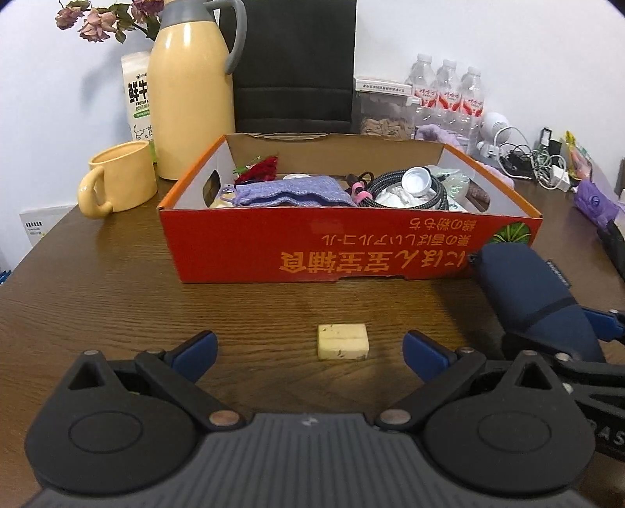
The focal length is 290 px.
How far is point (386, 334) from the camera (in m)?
0.198
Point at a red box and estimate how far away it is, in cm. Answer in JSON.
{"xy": [352, 250], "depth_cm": 21.6}
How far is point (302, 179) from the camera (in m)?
0.279
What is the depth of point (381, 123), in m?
0.493
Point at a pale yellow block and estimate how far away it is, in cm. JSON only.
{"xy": [343, 341], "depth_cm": 17.9}
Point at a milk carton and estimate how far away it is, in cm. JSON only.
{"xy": [138, 98], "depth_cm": 40.7}
